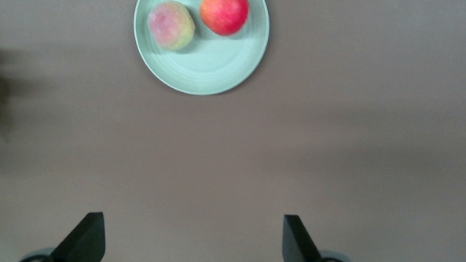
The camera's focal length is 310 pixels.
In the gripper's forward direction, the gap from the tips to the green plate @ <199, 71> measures 39.1cm.
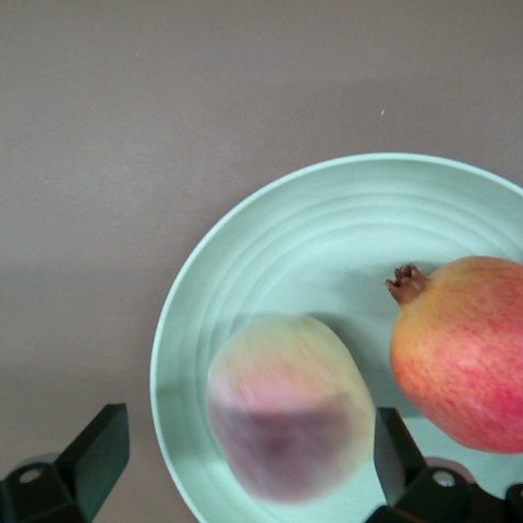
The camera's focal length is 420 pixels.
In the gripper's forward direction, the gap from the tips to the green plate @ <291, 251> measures 6.0cm.
